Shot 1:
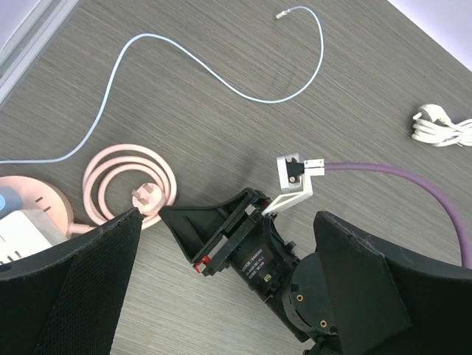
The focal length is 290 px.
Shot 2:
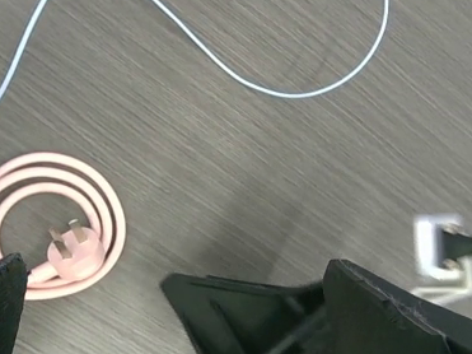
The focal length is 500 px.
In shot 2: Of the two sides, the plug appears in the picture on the left.
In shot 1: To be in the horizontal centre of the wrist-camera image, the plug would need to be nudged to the right.
